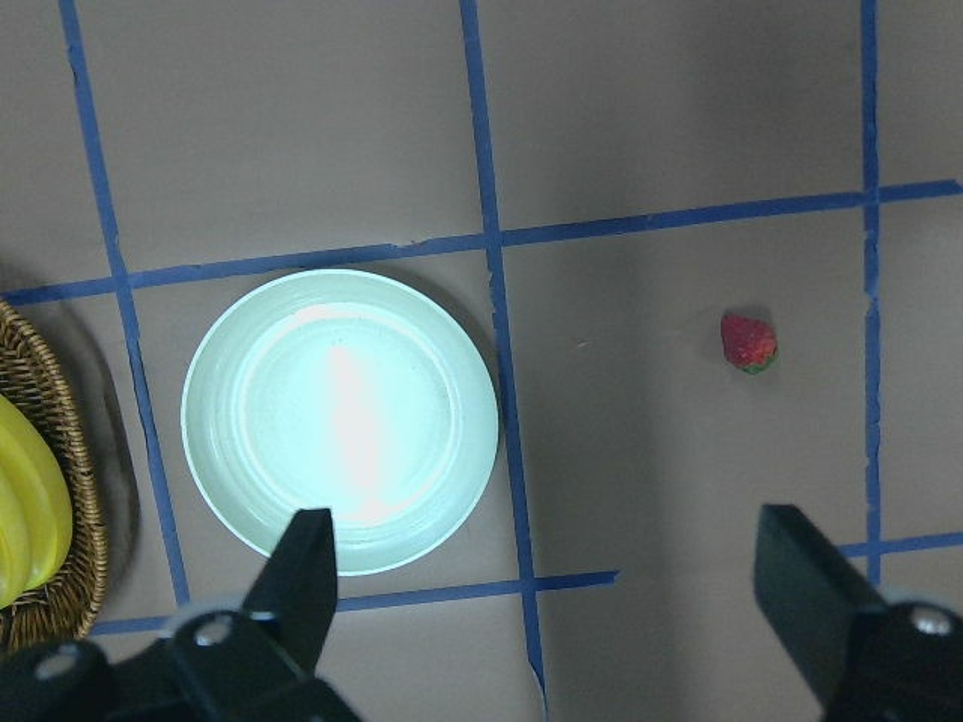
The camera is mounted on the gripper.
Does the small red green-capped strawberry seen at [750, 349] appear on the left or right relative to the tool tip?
Right
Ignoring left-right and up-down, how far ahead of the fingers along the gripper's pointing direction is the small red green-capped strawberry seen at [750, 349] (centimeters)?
27.5 cm
